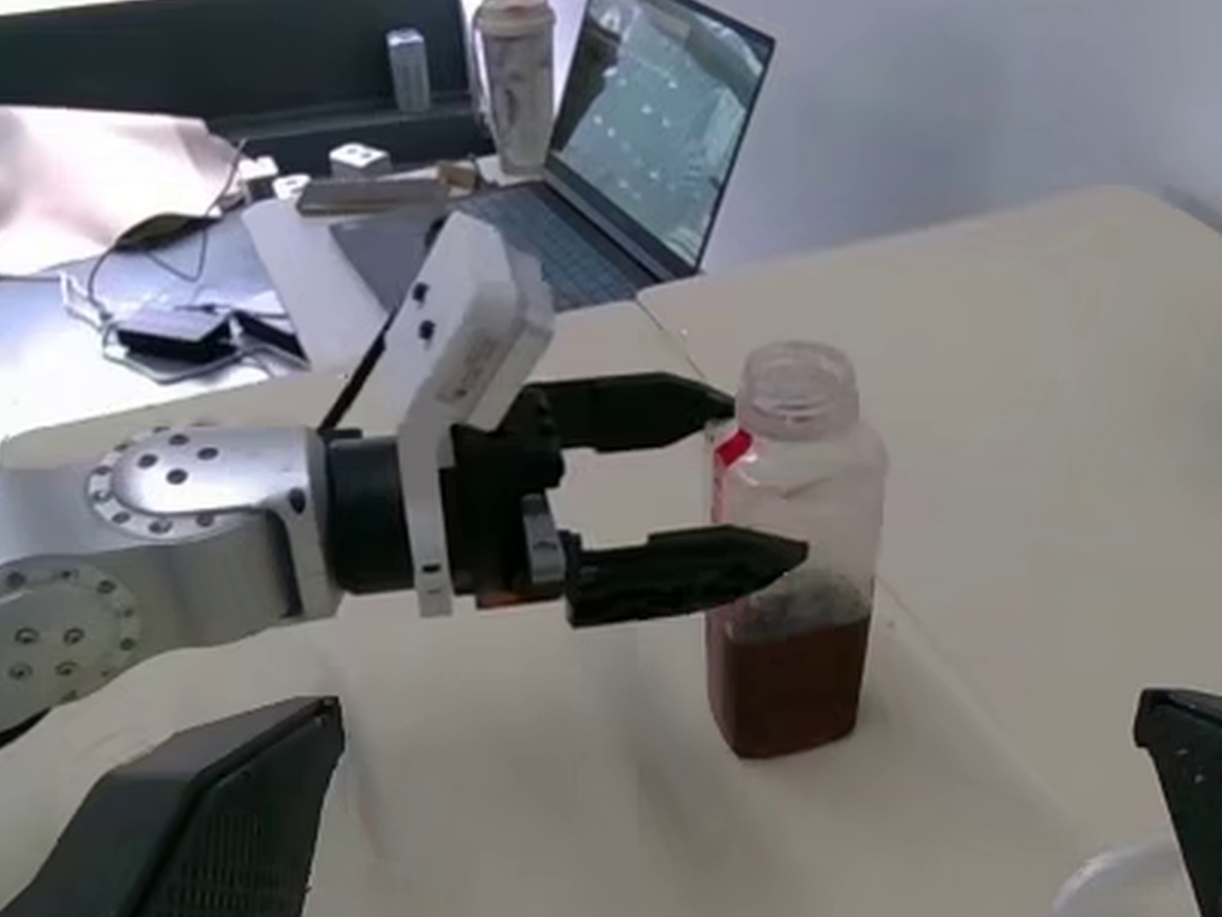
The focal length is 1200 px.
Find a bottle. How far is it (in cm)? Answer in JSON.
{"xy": [797, 467], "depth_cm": 40.1}
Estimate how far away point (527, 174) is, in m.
1.265
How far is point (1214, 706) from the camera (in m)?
0.096
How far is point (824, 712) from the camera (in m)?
0.461
